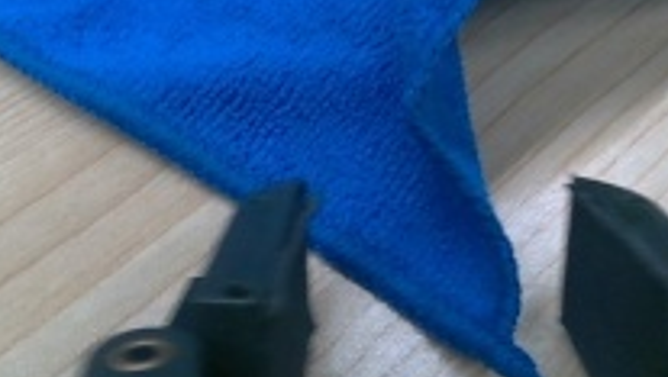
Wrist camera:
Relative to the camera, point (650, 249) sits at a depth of 3.0 inches.
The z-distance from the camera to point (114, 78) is 5.5 inches.
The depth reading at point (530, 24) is 5.7 inches.
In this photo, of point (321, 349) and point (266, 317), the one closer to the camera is point (266, 317).
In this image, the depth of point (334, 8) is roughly 5.7 inches.
